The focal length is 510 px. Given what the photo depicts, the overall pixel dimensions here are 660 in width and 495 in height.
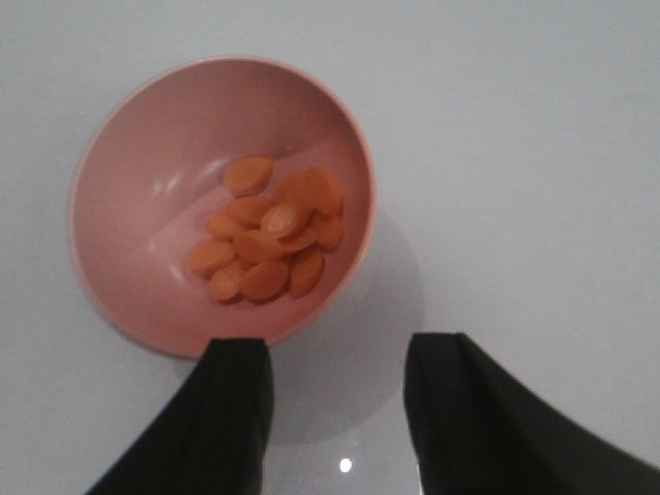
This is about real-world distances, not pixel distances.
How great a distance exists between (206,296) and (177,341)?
1.65 inches

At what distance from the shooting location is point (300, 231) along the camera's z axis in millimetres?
259

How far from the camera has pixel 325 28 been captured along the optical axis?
318mm

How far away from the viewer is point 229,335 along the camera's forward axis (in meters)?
0.244

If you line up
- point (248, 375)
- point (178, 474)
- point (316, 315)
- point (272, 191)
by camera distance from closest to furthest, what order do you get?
point (178, 474)
point (248, 375)
point (316, 315)
point (272, 191)

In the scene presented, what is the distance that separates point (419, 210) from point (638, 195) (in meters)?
0.118

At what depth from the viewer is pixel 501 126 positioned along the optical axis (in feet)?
0.963

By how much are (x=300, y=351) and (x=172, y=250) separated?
0.090 meters

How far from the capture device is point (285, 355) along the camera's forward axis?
0.269m

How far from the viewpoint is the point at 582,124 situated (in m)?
0.290

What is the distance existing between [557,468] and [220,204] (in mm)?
242

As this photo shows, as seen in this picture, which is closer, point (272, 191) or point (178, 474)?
point (178, 474)

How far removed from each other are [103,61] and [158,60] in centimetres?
3.6

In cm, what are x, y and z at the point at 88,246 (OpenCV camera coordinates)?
(-11.2, 0.5, 24.1)

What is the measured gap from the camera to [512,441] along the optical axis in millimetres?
77

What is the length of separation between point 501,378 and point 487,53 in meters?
0.264

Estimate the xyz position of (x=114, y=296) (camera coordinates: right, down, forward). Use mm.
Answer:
(-97, 28, 235)

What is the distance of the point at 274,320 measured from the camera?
249 mm

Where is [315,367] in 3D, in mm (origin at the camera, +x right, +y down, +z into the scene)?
(-6, 69, 267)

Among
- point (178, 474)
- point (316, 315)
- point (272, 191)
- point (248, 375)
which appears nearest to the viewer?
point (178, 474)

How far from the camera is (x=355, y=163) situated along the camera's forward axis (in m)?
0.247

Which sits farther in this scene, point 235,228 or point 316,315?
point 235,228

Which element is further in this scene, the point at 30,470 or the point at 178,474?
the point at 30,470
